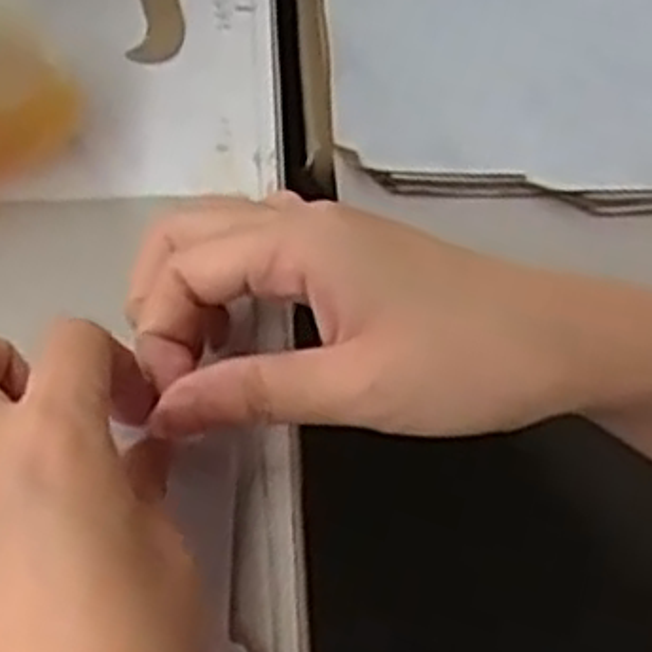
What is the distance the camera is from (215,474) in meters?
0.357

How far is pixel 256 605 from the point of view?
0.347 metres

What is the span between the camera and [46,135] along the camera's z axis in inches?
15.82

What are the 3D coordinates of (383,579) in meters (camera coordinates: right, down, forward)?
(0.037, 0.169, 0.833)

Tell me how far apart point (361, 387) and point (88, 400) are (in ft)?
0.261

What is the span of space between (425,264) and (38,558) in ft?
0.438

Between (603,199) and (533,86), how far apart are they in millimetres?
65

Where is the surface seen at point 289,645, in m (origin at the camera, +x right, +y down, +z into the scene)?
(-0.011, 0.088, 0.341)

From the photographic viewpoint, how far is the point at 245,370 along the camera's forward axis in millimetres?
331

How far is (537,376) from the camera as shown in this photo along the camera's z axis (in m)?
0.333

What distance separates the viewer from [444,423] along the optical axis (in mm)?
335

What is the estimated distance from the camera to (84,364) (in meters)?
0.295

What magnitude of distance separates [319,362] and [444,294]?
3.9 cm

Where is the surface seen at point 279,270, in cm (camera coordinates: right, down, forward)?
(-1.3, -1.6, 33.2)

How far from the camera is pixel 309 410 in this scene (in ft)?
1.096

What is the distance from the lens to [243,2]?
474 mm
